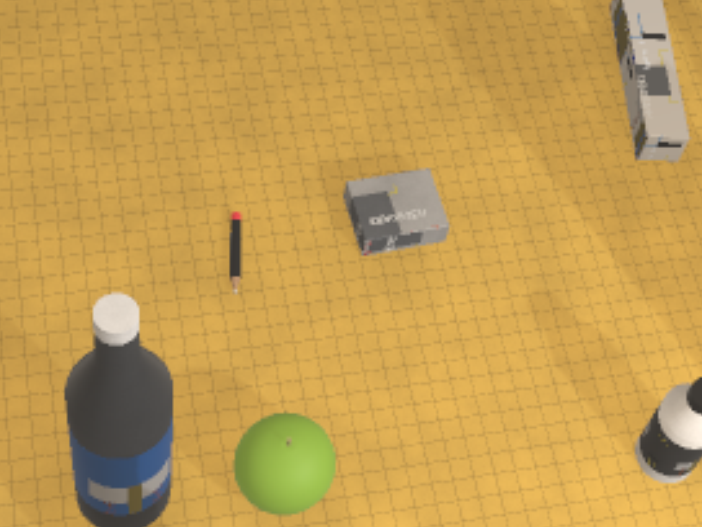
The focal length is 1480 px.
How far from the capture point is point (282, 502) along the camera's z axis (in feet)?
3.950

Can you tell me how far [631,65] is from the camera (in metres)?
1.505

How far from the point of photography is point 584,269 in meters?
1.410

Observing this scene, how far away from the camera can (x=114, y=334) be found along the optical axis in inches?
38.92

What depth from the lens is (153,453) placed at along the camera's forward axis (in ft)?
3.679

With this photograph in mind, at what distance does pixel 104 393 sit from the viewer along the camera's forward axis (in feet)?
3.447
